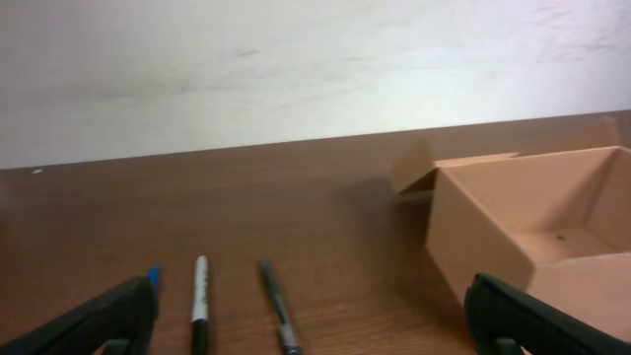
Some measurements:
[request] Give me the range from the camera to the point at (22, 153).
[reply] 586 mm.
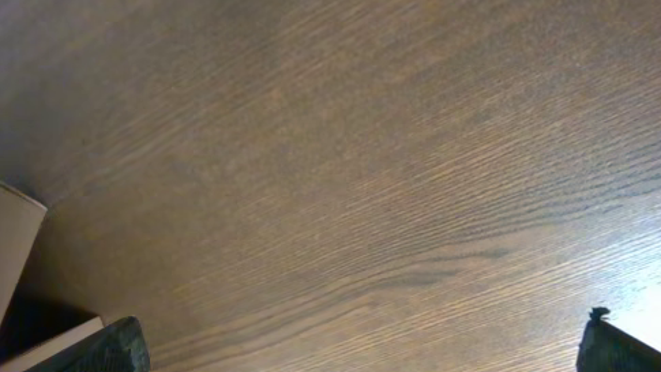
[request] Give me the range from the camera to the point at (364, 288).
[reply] 319 mm.
